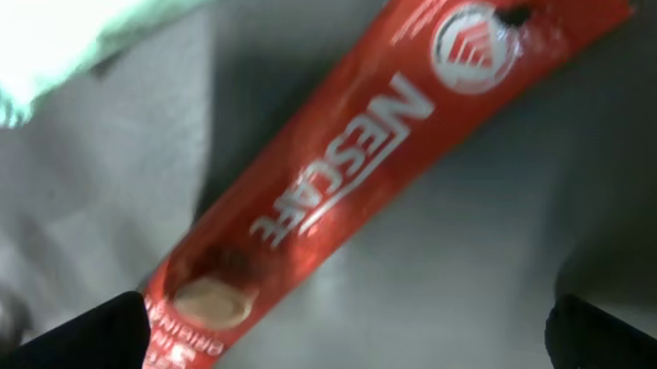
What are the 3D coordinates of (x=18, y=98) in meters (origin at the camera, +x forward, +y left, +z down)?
(0.076, 0.056, -0.016)

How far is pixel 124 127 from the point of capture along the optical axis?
9.9 cm

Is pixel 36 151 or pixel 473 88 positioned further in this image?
pixel 36 151

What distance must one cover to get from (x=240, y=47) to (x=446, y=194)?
0.054 m

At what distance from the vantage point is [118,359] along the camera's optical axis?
0.090m

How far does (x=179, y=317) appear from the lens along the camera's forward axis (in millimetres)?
106

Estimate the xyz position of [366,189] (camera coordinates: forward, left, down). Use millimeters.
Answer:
(87, -8, 1)

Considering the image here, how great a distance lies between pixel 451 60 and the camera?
0.240 ft

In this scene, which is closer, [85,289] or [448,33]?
[448,33]

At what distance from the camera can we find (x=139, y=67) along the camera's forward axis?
0.092 meters

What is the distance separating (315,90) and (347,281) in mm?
49

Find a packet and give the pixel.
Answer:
(99,4)

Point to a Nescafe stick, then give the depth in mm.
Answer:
(354, 183), 87 mm

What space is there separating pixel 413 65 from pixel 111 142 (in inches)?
2.89

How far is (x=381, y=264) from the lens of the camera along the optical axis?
0.103 m

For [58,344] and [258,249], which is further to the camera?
[258,249]

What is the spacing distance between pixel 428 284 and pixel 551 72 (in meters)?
0.056

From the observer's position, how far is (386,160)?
0.274ft

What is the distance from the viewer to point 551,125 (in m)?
0.081
